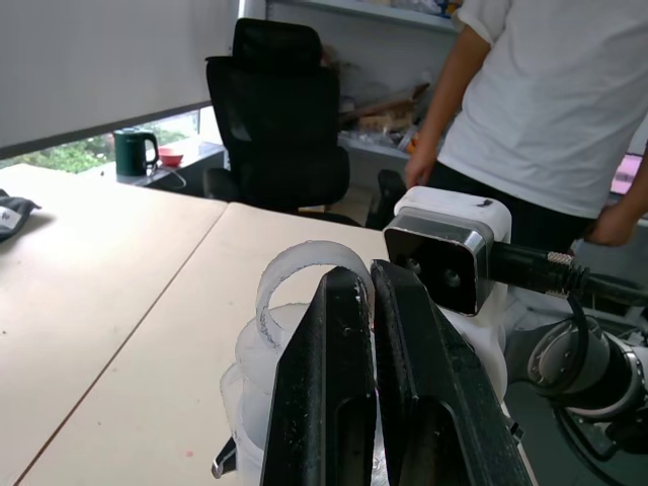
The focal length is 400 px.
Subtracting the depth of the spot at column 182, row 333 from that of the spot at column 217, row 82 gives 83.7 centimetres.
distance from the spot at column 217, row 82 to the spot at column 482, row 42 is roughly 77.4 centimetres
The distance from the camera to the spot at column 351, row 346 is 6.5 centimetres.
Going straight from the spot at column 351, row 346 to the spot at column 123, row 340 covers 37.2 centimetres.
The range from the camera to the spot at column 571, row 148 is 86.1 centimetres.
